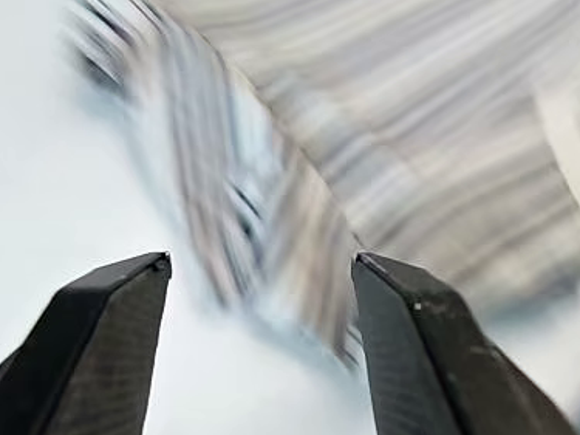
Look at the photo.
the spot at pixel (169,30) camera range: 8 inches
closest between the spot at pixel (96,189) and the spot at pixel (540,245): The spot at pixel (96,189)
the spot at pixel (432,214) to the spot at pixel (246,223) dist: 3 inches
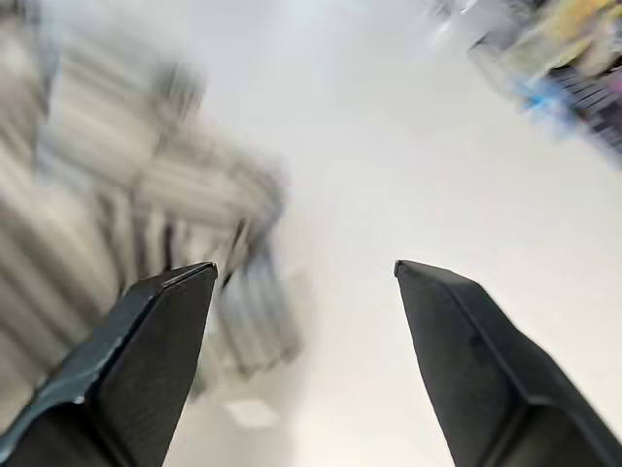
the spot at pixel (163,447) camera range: 3 inches
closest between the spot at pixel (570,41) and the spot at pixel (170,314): The spot at pixel (170,314)
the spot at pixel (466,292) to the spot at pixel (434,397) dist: 1 inch
